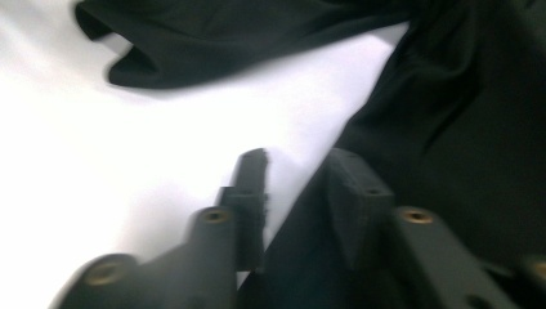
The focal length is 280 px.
Prompt: Pick the nearer of the spot at column 374, row 198 and the spot at column 103, row 53.
Response: the spot at column 374, row 198

Prompt: Measured from the camera, is the spot at column 453, row 72 farther than the spot at column 321, row 27? Write 1 for yes and 0 for no.
Response: 0

Prompt: Measure how much further back the spot at column 49, row 22 is relative to the spot at column 240, row 197. Roughly is fine. Don't use digits.
Response: nine centimetres

Prompt: Range to the spot at column 74, row 66? Roughly is fine. Don't use digits.
Response: fifteen centimetres

